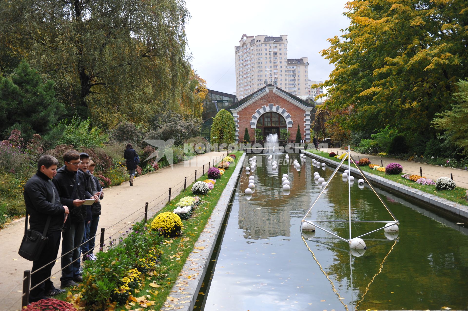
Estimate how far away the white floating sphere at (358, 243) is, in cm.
779.3
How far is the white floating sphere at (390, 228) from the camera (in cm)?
893.8
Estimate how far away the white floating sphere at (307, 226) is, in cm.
920.3
